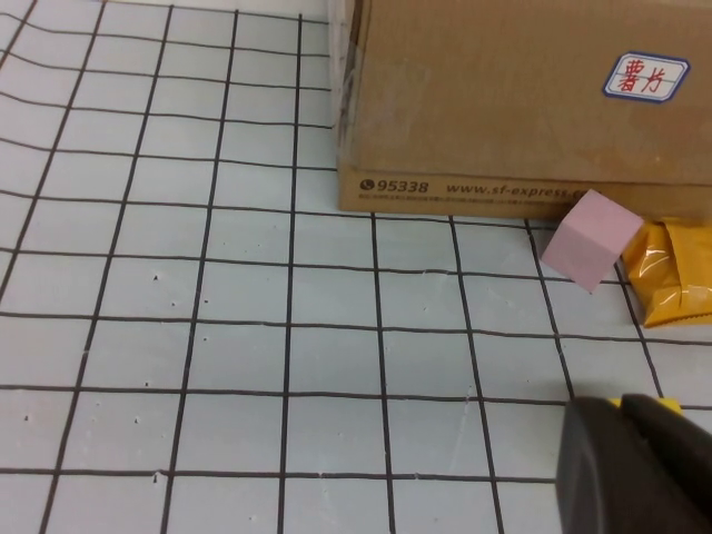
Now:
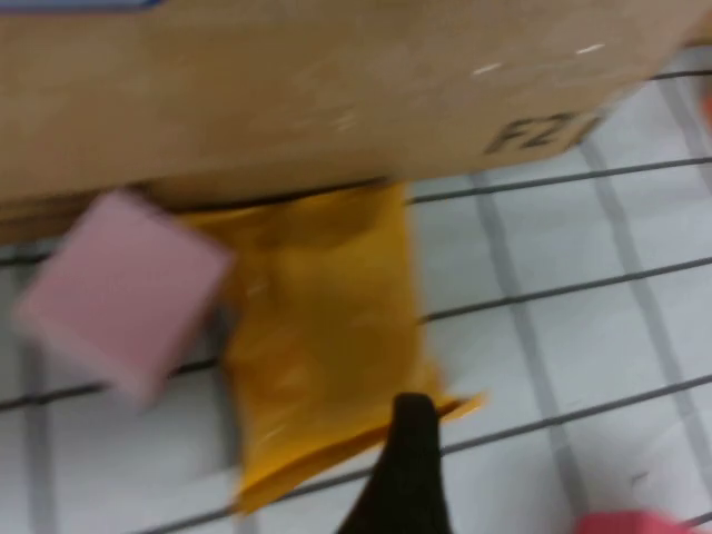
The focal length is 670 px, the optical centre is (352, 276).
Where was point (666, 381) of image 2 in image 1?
out of view
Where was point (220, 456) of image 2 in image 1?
[628, 318]
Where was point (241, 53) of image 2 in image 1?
[682, 125]
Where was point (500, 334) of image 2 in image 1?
out of view
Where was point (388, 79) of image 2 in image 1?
out of view
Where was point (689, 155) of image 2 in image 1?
out of view
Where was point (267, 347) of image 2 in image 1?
[658, 265]
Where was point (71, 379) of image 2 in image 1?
[554, 275]
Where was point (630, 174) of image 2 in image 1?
out of view
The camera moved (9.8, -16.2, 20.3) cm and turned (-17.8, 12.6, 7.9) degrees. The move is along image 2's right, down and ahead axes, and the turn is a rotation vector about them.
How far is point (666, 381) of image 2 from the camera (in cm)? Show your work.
In image 1: out of view, so can't triangulate
Estimated depth: about 22.7 cm
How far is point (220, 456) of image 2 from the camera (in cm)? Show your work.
In image 1: (628, 318)
Lens distortion: small
Without the rotation = (628, 318) rotated by (17.8, -12.6, -7.9) degrees = (462, 82)
Parallax in y = 82 - 456 = -374 px
Pixels from centre = 82 - 276 = -194 px
Depth = (focal length * move down - pixels from centre * move ahead) / parallax = (670 * (-16.2) - (-194) * 20.3) / (-374) = (-10854 - (-3938.2)) / (-374) = -6915.8 / (-374) = 18.5 cm
